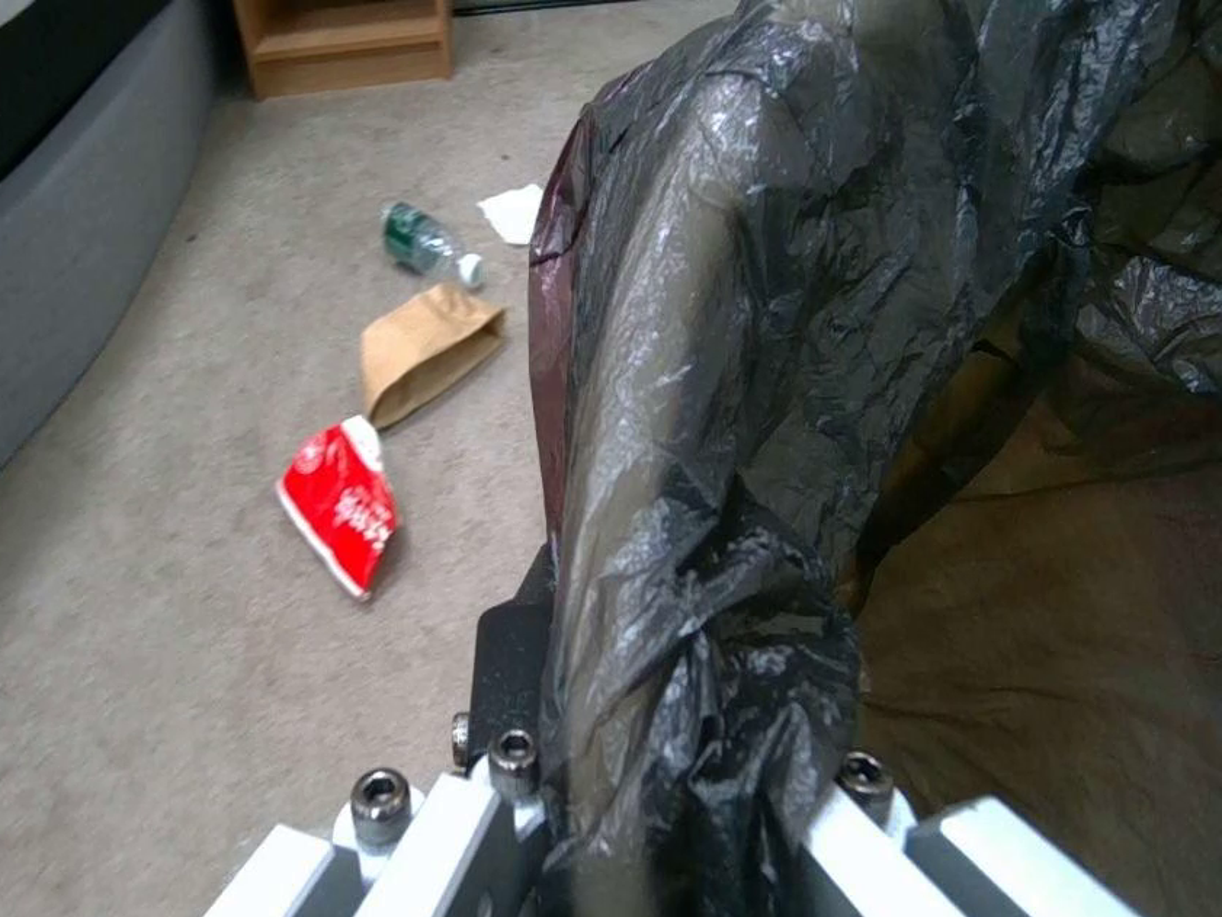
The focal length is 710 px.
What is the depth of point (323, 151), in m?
1.151
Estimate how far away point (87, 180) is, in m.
0.819
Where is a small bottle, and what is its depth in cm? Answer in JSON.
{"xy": [423, 240], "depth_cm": 93.9}
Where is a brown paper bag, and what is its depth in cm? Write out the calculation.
Location: (423, 349)
Opposite edges: (361, 387), (493, 304)
Span in pixels = sqrt((493 - 361)^2 + (387 - 304)^2) = 156 px
Real span: about 17.5 cm
Depth = focal length * real span / span in pixels = 710 * 17.5 / 156 = 79.6 cm
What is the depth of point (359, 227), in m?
1.012
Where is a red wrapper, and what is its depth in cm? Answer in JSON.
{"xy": [340, 500], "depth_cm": 66.9}
